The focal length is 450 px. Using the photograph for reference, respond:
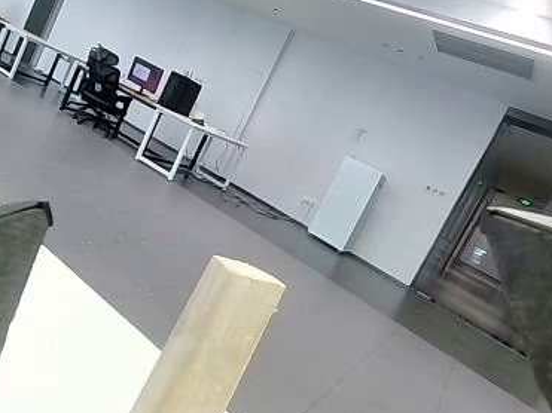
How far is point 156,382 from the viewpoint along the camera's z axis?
18.4 cm

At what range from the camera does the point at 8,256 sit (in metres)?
0.078

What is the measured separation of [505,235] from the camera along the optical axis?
89 millimetres

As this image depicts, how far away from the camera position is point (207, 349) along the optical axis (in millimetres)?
185

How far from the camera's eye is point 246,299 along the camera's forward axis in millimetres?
191

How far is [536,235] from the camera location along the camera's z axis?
7.8 cm

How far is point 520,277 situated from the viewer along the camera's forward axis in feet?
0.276

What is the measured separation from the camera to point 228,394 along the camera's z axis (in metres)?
0.198
